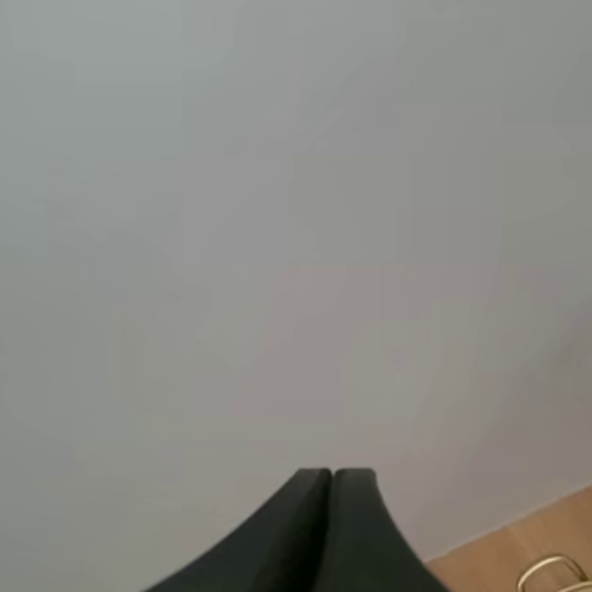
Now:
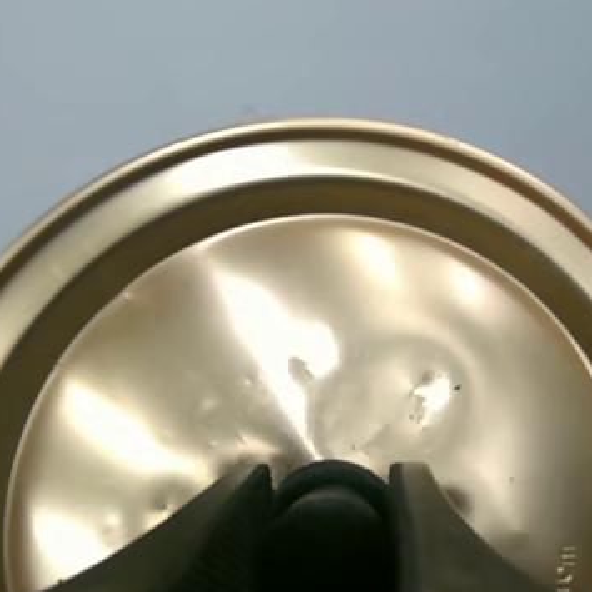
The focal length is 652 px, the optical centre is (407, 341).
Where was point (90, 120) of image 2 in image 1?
out of view
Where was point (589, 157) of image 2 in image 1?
out of view
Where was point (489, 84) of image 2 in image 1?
out of view
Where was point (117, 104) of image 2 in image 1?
out of view
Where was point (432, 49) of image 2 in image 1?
out of view
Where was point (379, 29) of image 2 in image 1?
out of view
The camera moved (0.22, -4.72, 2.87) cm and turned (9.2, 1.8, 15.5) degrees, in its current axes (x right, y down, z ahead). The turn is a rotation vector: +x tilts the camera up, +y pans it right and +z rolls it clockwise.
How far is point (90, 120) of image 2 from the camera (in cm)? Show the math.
Same point in image 1: out of view, so can't triangulate
Depth by eye ≈ 26.5 cm
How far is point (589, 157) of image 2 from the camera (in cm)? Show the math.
Same point in image 1: out of view, so can't triangulate
Depth by eye ≈ 38.3 cm
